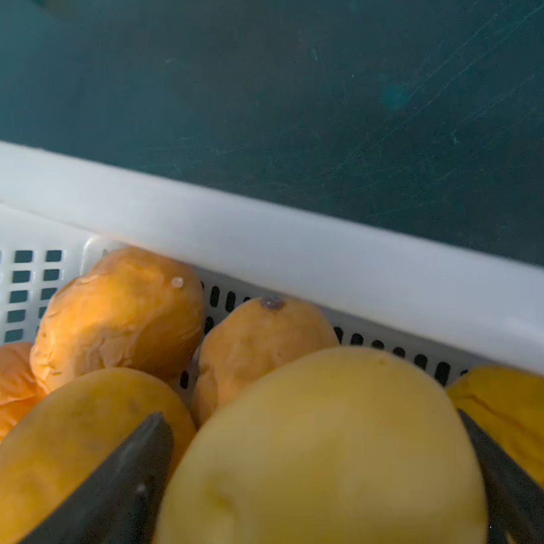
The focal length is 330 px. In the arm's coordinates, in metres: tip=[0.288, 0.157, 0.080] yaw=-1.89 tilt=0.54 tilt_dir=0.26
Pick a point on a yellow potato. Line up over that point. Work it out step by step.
Yellow potato: at (326, 455)
Going straight down, the gripper lands at: (299, 438)
Offset right in the image ~ 0.015 m
Offset up in the image ~ 0.015 m (as if seen from straight overhead; perspective puts the point's pixel below the landing spot)
Image right, in the arm's axes = (cos(yaw), sin(yaw)) = (cos(-1.89), sin(-1.89)) = (-0.314, -0.949)
Image up, in the arm's axes = (-sin(yaw), cos(yaw)) = (0.949, -0.314)
Move = offset right * image right + offset up * image up = 0.015 * (-0.314, -0.949) + 0.015 * (0.949, -0.314) = (0.010, -0.019) m
Target = tip + move = (0.288, 0.157) + (0.010, -0.019) = (0.298, 0.138) m
Length of the move = sqrt(0.010**2 + (-0.019)**2) = 0.021 m
Lined up already (within 0.02 m)? 0.021 >= 0.02, so no
